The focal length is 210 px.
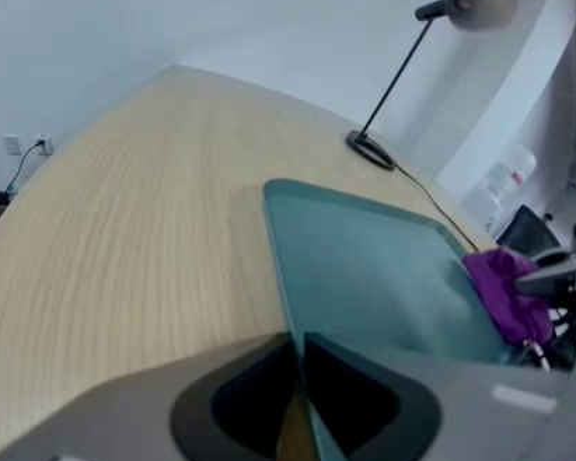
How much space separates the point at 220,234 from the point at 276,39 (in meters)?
0.776

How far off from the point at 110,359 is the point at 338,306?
13.7cm

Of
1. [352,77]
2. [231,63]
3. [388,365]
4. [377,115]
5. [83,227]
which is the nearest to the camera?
[388,365]

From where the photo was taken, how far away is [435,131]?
99.1cm

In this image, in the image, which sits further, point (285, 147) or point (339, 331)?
point (285, 147)

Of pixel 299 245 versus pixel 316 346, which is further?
pixel 299 245

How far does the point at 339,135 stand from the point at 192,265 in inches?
20.93

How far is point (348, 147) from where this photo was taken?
46.9cm

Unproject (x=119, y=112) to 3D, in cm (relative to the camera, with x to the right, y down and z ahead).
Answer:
(-20.7, -14.8, 19.9)

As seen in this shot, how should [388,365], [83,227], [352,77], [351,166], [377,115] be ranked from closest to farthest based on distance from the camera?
[388,365] < [83,227] < [351,166] < [352,77] < [377,115]

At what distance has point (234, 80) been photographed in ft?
1.929

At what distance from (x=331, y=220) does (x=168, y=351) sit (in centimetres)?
17.1

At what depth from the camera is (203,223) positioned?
5.62 inches

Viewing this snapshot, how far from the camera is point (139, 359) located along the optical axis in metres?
0.072

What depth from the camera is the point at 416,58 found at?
70.8 centimetres

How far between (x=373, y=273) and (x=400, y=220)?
0.135 meters

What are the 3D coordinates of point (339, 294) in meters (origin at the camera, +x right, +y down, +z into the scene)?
(0.038, 0.047, 0.149)

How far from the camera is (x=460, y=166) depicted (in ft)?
3.289

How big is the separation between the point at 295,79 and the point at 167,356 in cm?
87.4

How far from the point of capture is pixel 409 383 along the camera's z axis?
0.179 ft

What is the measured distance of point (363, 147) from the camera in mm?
534

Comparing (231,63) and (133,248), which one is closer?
(133,248)

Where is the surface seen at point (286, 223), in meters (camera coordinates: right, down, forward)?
(-0.001, -0.006, 0.177)
